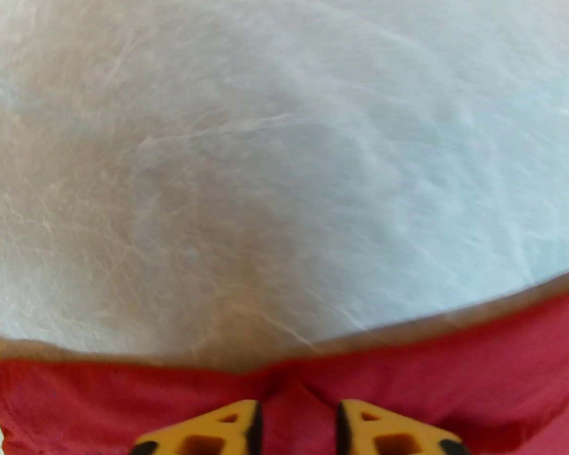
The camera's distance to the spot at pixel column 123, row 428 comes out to 10.5cm.
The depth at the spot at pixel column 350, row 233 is 11.7cm.
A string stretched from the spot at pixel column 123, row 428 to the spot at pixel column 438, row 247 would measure 15.5cm.
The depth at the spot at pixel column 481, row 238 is 12.1cm.
